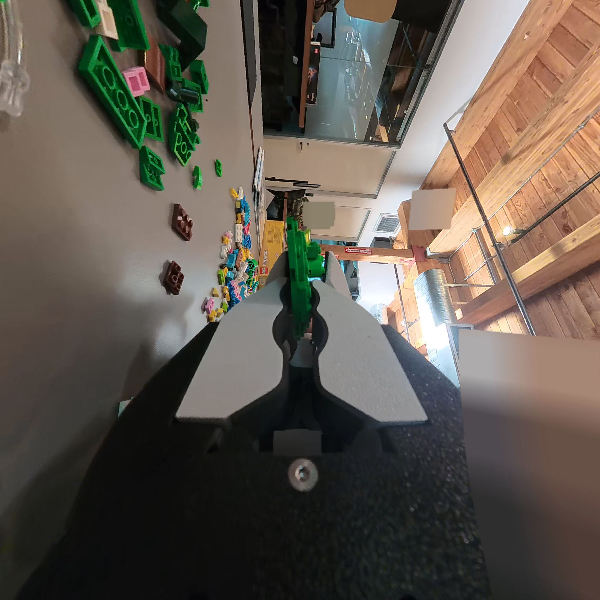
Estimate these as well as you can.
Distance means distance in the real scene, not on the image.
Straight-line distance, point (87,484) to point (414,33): 432 cm.
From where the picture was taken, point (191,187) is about 19 cm away.
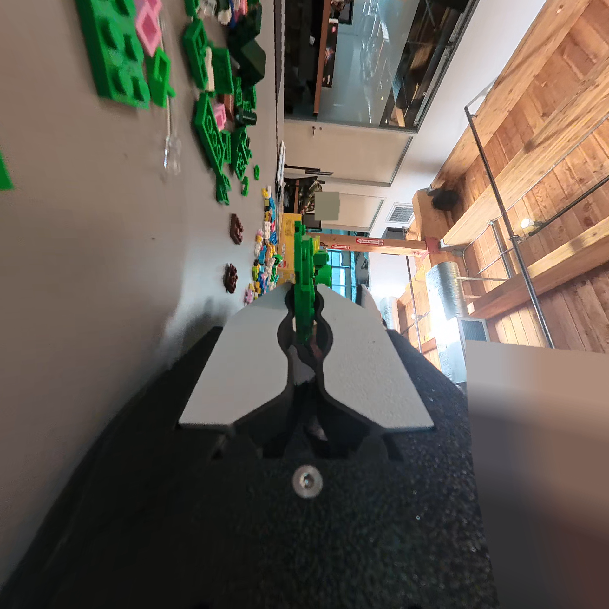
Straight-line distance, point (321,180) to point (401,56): 191 cm.
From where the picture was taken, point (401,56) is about 304 cm away.
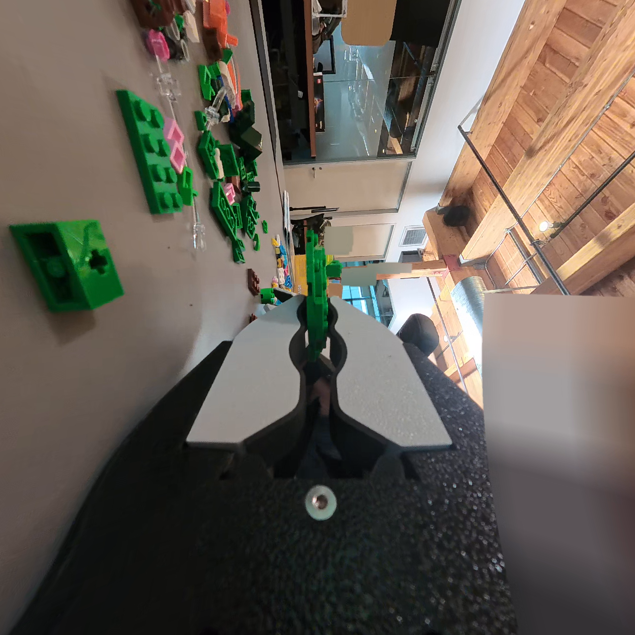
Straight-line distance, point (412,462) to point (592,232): 368 cm.
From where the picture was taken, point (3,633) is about 4 cm away.
